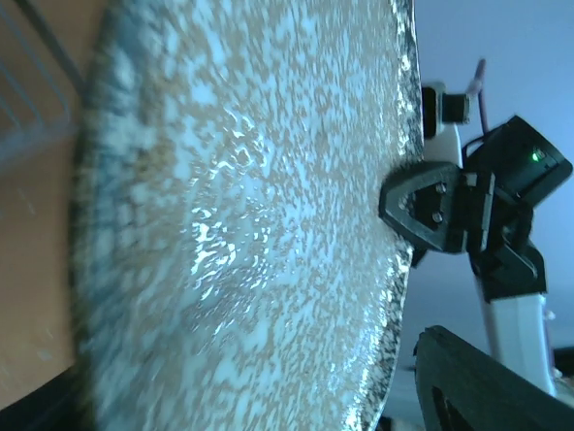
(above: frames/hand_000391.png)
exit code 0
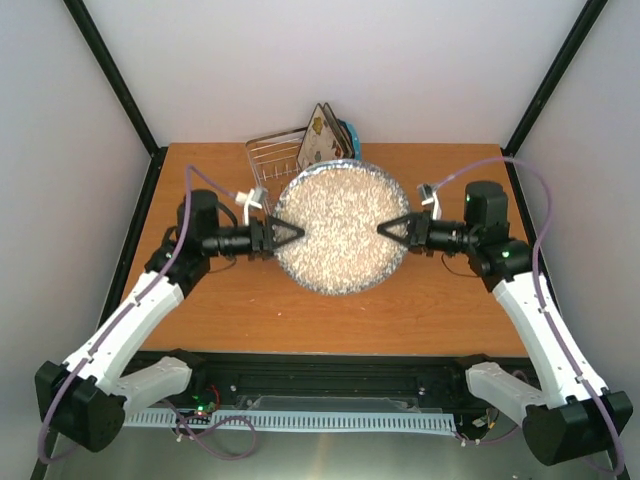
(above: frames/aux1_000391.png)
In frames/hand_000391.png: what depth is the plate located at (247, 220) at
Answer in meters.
0.110
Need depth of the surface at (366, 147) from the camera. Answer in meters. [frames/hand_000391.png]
0.213
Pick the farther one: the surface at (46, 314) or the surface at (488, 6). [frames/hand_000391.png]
surface at (488, 6)
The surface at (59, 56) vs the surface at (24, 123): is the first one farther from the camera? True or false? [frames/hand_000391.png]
True.
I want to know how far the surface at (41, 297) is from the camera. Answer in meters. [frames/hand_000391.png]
0.366
